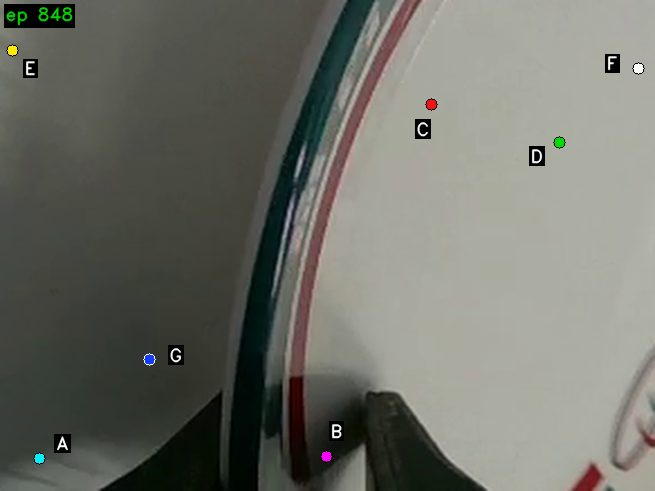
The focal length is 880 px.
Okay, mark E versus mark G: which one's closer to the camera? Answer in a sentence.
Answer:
Mark E is closest.
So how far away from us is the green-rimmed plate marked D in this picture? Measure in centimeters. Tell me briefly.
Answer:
Close to 17.8 cm.
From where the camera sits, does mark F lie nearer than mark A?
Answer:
no
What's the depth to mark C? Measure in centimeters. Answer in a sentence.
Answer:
That's 15.2 cm.
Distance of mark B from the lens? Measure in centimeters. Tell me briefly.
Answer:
Estimated at 15.3 cm.
